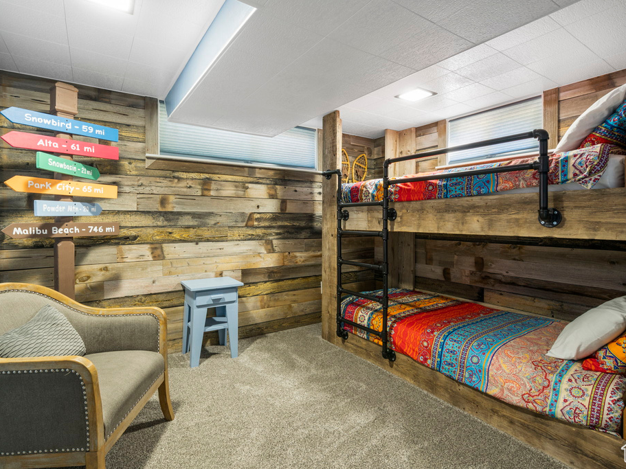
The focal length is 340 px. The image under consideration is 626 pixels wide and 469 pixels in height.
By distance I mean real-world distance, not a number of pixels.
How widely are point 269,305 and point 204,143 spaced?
5.96 feet

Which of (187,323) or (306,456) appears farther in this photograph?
(187,323)

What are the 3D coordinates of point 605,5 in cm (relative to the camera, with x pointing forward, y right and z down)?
(189, 159, -125)

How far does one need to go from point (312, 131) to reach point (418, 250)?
6.25ft

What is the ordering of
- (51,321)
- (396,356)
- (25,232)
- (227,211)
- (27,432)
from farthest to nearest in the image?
(227,211) → (396,356) → (25,232) → (51,321) → (27,432)

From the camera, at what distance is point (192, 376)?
2.57 meters

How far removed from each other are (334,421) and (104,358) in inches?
52.8

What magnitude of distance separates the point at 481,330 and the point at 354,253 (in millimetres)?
2022

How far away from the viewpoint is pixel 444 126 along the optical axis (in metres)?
3.87

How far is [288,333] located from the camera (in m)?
3.65

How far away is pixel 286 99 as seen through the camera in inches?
98.7

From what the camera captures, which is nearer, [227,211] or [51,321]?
[51,321]

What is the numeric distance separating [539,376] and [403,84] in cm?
234

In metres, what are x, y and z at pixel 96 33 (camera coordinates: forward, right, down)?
(1.98, -1.31, -1.21)

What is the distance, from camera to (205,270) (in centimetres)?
326

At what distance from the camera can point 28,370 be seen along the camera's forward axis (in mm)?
1188

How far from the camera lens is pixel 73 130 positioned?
210 centimetres

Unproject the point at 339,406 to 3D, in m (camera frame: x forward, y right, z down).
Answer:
(2.18, 0.17, 1.11)

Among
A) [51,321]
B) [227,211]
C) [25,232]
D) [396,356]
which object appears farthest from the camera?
[227,211]

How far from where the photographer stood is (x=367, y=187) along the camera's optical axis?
2.88 metres

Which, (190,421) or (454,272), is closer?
(190,421)

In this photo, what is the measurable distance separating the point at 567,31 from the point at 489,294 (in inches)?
87.8

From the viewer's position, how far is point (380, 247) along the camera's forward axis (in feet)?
14.5
